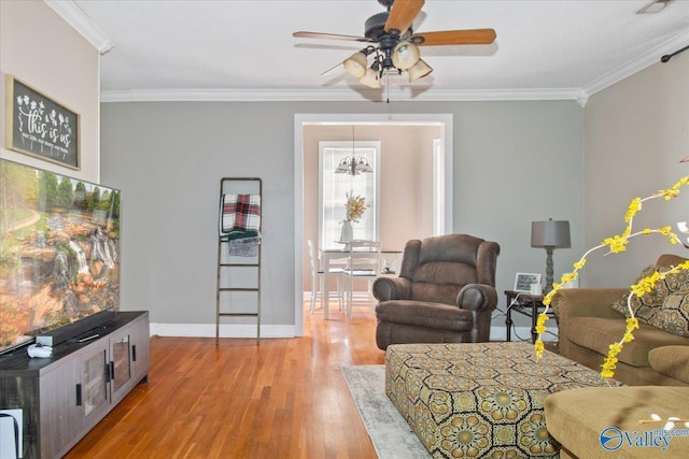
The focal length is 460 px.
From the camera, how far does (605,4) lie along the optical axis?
10.2ft

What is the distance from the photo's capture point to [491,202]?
5000 millimetres

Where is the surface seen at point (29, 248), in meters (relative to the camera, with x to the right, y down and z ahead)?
(-1.54, 0.09, 2.24)

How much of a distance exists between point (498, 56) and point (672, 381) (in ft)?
9.23

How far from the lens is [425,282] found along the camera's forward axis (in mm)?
4566

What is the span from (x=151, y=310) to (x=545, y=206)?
14.5 ft

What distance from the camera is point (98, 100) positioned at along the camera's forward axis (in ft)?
11.4

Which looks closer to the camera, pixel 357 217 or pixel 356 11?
pixel 356 11

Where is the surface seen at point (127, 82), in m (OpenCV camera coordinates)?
(-2.21, -1.50, 4.68)

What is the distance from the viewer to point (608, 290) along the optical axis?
3617mm

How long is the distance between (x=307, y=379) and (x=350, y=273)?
8.19 feet

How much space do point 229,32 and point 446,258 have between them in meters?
2.82

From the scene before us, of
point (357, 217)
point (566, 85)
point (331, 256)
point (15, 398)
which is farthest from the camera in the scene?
point (357, 217)

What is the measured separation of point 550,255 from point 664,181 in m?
1.13

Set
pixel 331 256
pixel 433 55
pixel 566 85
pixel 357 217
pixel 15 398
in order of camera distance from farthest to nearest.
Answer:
pixel 357 217 → pixel 331 256 → pixel 566 85 → pixel 433 55 → pixel 15 398

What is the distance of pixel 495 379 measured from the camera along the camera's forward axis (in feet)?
7.77

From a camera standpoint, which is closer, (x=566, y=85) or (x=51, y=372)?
(x=51, y=372)

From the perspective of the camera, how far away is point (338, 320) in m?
5.88

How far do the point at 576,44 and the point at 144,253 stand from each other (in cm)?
461

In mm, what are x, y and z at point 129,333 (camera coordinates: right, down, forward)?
(-1473, 716, 3150)

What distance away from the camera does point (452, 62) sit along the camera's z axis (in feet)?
13.6

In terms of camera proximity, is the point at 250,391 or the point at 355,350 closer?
the point at 250,391

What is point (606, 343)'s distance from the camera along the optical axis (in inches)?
121
